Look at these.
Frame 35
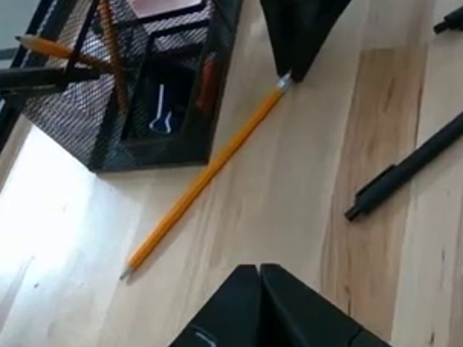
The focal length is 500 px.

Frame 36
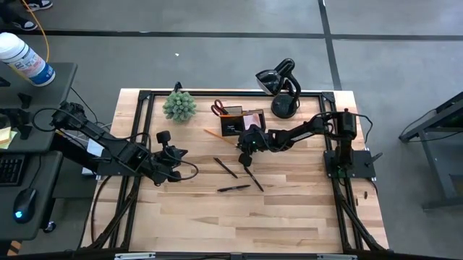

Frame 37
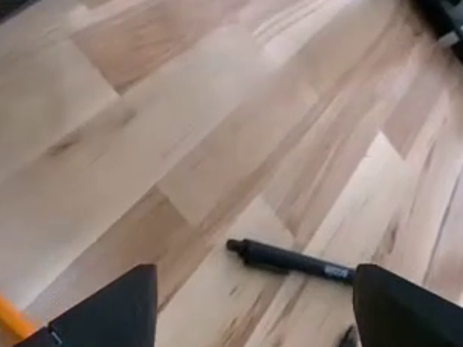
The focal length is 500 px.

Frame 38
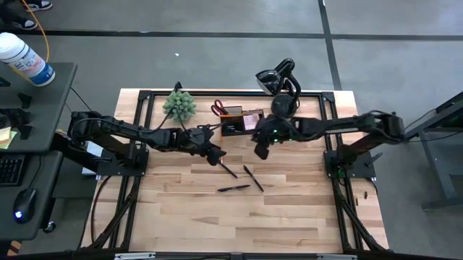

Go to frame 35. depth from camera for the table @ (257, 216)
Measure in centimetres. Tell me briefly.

Around 30.9 cm.

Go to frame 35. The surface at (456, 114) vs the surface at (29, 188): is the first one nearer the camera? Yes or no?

Yes.

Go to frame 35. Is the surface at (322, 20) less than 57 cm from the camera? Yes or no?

Yes.

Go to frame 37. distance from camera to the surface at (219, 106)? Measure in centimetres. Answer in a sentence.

Its depth is about 28.9 cm.

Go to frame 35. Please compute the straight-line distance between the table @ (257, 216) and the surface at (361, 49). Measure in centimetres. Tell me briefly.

Just about 13.8 cm.

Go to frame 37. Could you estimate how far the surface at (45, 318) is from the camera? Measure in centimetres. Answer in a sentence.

Its depth is about 18.9 cm.

